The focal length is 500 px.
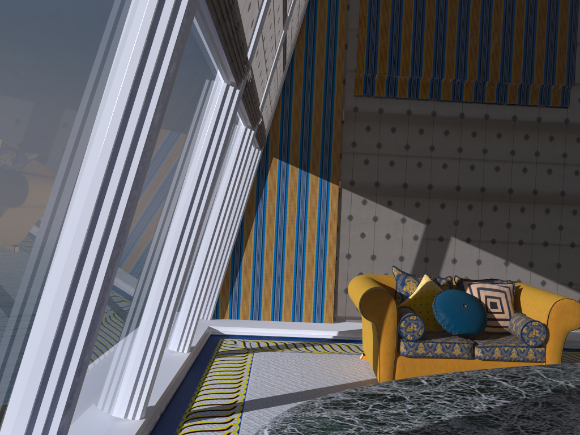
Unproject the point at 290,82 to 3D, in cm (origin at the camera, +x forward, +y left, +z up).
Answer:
(610, 13, 170)

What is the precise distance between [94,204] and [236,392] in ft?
8.87

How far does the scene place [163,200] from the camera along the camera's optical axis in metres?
21.7

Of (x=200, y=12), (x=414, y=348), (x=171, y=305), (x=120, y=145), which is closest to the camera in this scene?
(x=120, y=145)

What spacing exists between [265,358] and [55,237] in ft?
61.1

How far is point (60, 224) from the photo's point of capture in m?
20.8

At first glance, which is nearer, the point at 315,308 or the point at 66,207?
the point at 315,308

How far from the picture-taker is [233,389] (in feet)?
12.9

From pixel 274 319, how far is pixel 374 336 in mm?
2197

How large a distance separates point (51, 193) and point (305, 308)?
18.0m

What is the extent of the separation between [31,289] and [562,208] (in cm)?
2001

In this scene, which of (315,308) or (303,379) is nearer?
(303,379)

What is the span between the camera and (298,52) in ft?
20.0

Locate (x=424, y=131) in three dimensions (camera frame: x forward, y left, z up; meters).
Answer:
(6.19, -1.52, 1.12)

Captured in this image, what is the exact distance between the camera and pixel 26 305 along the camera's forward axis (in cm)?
2009

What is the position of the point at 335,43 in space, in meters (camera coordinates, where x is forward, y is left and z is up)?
(6.11, -0.42, 2.18)

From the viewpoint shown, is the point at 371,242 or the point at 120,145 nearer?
the point at 120,145

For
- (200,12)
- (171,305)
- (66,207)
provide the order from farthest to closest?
(66,207)
(171,305)
(200,12)

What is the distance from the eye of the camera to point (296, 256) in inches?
241

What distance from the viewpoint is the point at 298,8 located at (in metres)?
5.46

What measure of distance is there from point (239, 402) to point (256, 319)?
8.12 feet

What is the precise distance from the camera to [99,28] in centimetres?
2200

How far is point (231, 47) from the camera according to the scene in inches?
95.3
